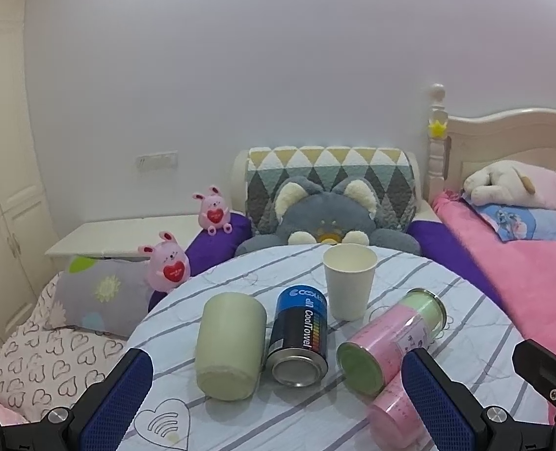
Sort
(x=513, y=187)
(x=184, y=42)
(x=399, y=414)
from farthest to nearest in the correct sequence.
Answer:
(x=184, y=42) > (x=513, y=187) > (x=399, y=414)

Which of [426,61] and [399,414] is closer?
[399,414]

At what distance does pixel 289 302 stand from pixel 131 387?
268mm

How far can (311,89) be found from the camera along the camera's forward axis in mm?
1166

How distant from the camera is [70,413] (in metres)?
0.058

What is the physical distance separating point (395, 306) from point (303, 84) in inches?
42.74

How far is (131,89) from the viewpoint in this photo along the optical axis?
1.248 m

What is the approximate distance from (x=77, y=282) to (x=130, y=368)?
1236 millimetres

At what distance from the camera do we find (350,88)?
1.138 meters

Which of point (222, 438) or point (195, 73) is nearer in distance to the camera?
point (222, 438)

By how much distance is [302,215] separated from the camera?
103.0cm

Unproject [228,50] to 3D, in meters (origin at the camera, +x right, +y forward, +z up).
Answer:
(-0.204, 1.133, 0.757)

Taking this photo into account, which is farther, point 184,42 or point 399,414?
point 184,42

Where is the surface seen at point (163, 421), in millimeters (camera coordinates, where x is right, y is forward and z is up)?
(-119, 246, -197)

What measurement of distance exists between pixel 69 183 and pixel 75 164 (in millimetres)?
141

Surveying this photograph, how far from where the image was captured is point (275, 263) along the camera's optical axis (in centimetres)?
53.1

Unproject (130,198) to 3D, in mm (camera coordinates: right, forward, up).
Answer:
(-792, 1503, 163)

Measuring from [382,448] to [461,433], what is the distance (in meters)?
0.216

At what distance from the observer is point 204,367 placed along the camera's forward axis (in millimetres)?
262

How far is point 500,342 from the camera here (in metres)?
0.299

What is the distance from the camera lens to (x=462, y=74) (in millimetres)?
1014

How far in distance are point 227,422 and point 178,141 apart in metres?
1.308

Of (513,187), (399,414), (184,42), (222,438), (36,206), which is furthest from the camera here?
(36,206)
